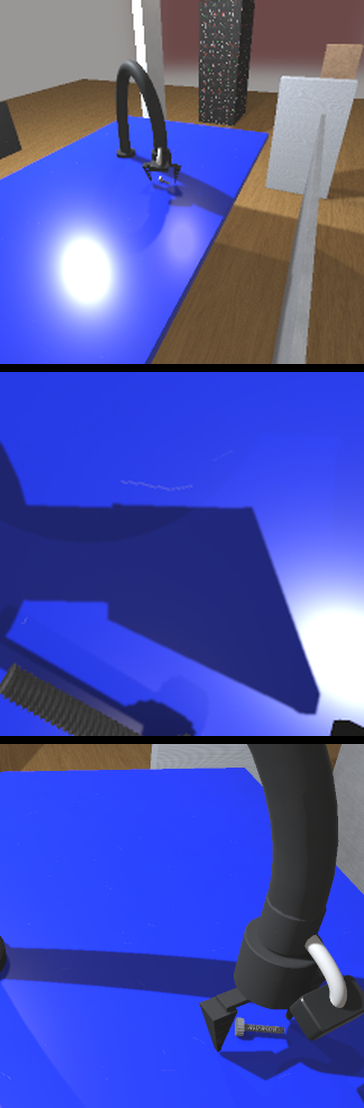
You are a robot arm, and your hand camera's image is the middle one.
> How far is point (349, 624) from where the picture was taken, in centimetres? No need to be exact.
11 centimetres
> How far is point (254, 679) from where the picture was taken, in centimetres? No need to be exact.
11 centimetres
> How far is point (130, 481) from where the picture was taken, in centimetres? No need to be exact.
9 centimetres
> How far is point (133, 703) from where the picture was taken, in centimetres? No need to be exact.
10 centimetres
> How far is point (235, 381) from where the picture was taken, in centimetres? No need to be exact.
9 centimetres
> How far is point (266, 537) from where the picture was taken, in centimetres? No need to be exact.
10 centimetres
